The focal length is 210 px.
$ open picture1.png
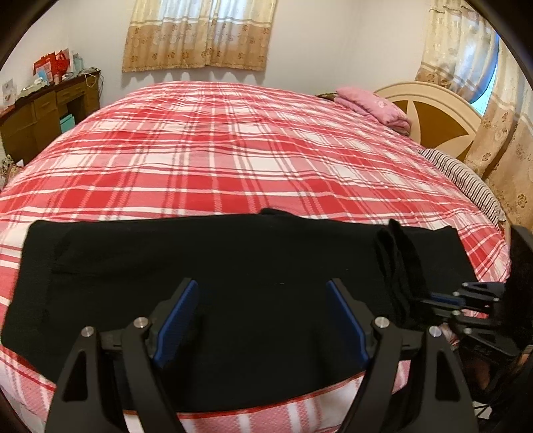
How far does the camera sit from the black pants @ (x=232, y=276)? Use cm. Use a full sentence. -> The black pants @ (x=232, y=276) sit 15.3 centimeters from the camera.
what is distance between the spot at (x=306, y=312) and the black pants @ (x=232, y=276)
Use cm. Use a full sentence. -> From the spot at (x=306, y=312) to the black pants @ (x=232, y=276) it is 6.4 centimeters.
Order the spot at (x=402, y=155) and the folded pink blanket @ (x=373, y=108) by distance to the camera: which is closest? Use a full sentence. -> Of the spot at (x=402, y=155) and the folded pink blanket @ (x=373, y=108), the one in front from the camera's view is the spot at (x=402, y=155).
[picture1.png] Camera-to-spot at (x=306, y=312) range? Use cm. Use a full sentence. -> The distance between the lens and the spot at (x=306, y=312) is 14.8 centimeters.
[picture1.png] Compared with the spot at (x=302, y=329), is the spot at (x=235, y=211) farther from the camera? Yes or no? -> yes
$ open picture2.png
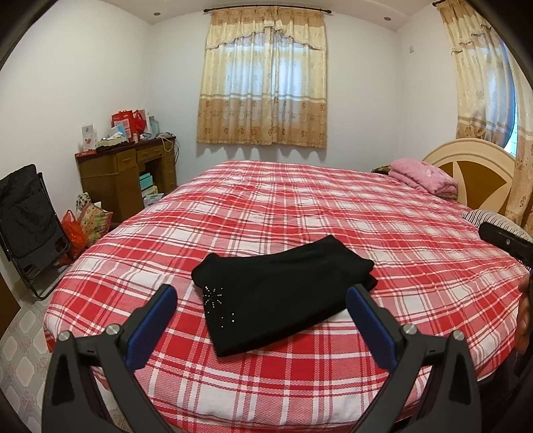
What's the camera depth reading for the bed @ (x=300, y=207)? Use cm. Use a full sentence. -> From where the picture was taken, the bed @ (x=300, y=207) is about 68.3 centimeters away.
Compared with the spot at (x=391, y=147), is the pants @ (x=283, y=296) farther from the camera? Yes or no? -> no
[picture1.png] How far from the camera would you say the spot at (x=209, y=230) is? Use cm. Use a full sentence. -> The camera sees the spot at (x=209, y=230) at a depth of 16.8 centimeters.
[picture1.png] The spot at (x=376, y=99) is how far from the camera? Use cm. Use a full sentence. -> The distance between the camera and the spot at (x=376, y=99) comes out to 107.1 centimeters.
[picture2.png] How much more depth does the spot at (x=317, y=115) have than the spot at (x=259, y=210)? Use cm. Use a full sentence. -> From the viewpoint, the spot at (x=317, y=115) is farther than the spot at (x=259, y=210) by approximately 137.8 centimeters.
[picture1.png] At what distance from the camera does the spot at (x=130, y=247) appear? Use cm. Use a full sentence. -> In camera coordinates, the spot at (x=130, y=247) has a depth of 13.3 centimeters.
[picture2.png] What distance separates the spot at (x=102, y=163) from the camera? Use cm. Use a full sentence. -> In camera coordinates, the spot at (x=102, y=163) has a depth of 130.6 centimeters.
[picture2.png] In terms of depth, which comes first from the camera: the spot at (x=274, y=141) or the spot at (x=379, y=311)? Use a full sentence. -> When the spot at (x=274, y=141) and the spot at (x=379, y=311) are compared by distance to the camera, the closer is the spot at (x=379, y=311).
